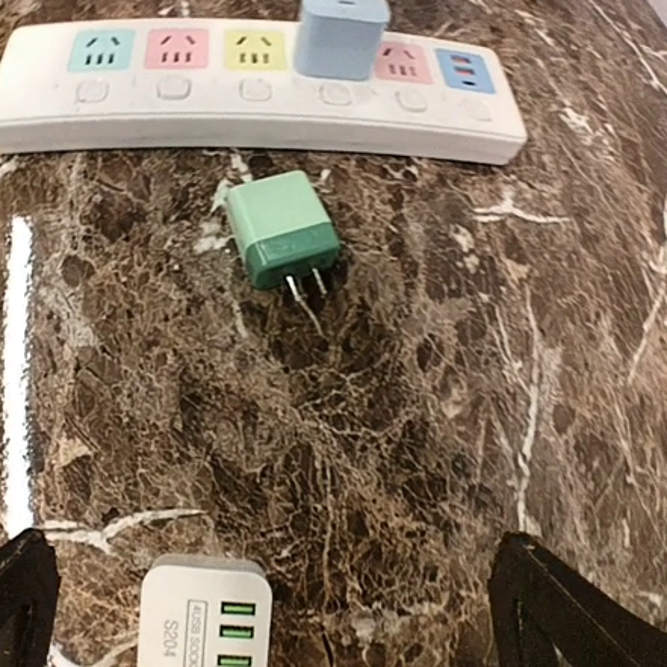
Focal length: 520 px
what's the in-plane offset to the long power strip at (115, 83) from the tool tip's line
Use inches. Answer: 3.3 in to the left / 3.4 in up
what's the in-plane offset to the light-blue plug at (344, 23) from the tool tip's line
Use inches. Answer: 1.3 in to the right / 4.5 in up
what's the in-plane offset to the green plug at (286, 239) from the tool tip's line
Use inches. Answer: 0.2 in to the right / 0.6 in up
how far ahead along the gripper direction is the light-blue plug at (344, 23)
Use inches. Answer: 7.7 in
